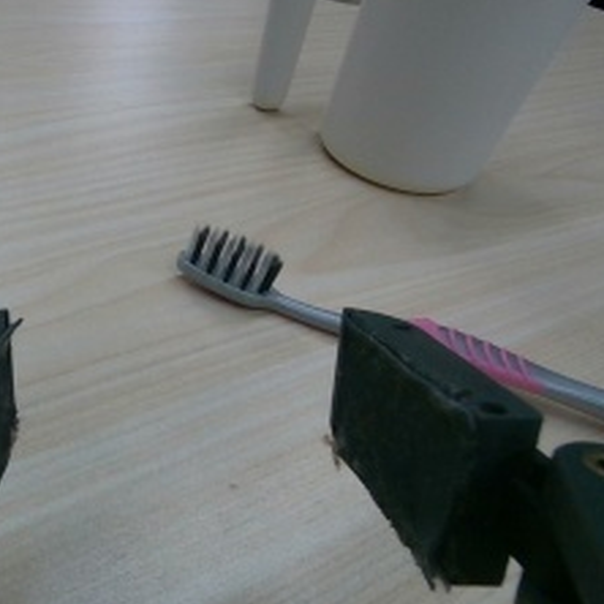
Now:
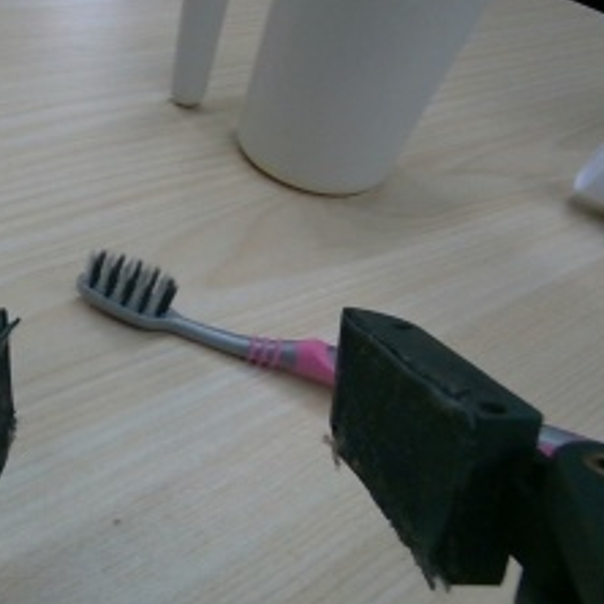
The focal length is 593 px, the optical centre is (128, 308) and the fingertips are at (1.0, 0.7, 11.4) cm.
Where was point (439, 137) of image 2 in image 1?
[528, 144]
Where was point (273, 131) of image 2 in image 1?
[363, 129]
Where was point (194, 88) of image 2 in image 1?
[275, 94]
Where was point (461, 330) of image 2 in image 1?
[569, 324]
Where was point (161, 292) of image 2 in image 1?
[265, 269]
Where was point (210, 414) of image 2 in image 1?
[320, 390]
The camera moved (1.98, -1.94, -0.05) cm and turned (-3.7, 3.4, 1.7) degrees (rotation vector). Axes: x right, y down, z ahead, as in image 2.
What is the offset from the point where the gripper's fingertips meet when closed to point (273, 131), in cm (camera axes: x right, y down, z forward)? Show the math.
In image 1: (363, 129)
Lens distortion: small
With the camera's turn undone = (363, 129) rotated by (3.7, -3.4, -1.7) degrees = (322, 84)
Shift in x = 322 - 273 = 49 px
Pixels from centre = 322 - 128 = 194 px
Depth = (focal length * move right - pixels from centre * move ahead) / shift = (593 * 1.98 - 194 * (-0.05)) / 49 = (1174.14 - (-9.7)) / 49 = 1183.84 / 49 = 24.2 cm
Right of the camera = (x - centre x) * depth / focal length = (273 - 128) * 24.2 / 593 = 5.9 cm
Down from the camera = (y - centre y) * depth / focal length = (131 - 308) * 24.2 / 593 = -7.2 cm
Offset = (right, down, depth) - fingertips = (5.9, -7.2, 24.2) - (1.0, 0.7, 11.4) = (4.9, -7.9, 12.8) cm
If I closed now, would that point be between the fingertips? no
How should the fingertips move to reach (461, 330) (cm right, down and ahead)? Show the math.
In image 1: (569, 324)
Lens distortion: small
With the camera's turn undone = (569, 324) rotated by (3.7, -3.4, -1.7) degrees = (517, 274)
Shift in x = 517 - 461 = 56 px
Pixels from centre = 517 - 128 = 389 px
Depth = (focal length * move right - pixels from centre * move ahead) / shift = (593 * 1.98 - 389 * (-0.05)) / 56 = (1174.14 - (-19.45)) / 56 = 1193.59 / 56 = 21.3 cm
Right of the camera = (x - centre x) * depth / focal length = (461 - 128) * 21.3 / 593 = 12.0 cm
Down from the camera = (y - centre y) * depth / focal length = (330 - 308) * 21.3 / 593 = 0.8 cm
Offset = (right, down, depth) - fingertips = (12.0, 0.8, 21.3) - (1.0, 0.7, 11.4) = (11.0, 0.1, 9.9) cm
If I closed now, would that point be between the fingertips? no
